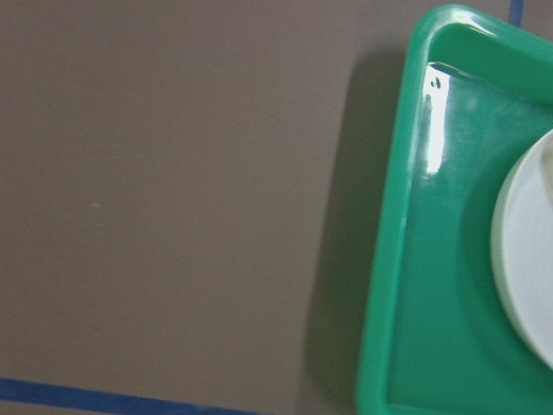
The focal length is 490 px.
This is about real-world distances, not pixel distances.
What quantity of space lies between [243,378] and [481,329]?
150 mm

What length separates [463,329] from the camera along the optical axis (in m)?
0.301

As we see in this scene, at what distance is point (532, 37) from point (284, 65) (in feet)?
0.512

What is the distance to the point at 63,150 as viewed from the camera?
24.4 centimetres

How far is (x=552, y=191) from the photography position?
1.049ft

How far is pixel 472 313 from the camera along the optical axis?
30.4cm

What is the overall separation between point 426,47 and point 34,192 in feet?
0.732

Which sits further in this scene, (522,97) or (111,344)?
(522,97)

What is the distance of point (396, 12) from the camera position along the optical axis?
12.31 inches

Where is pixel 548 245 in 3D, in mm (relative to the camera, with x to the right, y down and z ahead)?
(172, 24, 315)

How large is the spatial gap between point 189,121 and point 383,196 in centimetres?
12.2

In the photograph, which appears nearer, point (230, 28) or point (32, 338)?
point (32, 338)

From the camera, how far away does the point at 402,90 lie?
27.8 centimetres

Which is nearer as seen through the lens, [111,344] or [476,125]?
[111,344]

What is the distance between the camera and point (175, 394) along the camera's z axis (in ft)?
0.818

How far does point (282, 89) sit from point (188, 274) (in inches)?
4.61

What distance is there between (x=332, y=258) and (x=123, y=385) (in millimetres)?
129

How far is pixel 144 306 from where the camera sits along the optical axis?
0.249 metres

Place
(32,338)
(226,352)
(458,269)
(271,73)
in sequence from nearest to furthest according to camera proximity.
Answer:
(32,338) < (226,352) < (271,73) < (458,269)

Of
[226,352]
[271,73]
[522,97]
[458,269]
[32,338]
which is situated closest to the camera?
[32,338]

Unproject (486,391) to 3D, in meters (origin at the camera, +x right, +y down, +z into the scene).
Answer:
(0.127, 0.111, 0.301)

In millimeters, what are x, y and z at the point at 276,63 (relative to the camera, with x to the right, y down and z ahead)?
(0, -83, 284)

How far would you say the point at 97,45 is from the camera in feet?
0.833
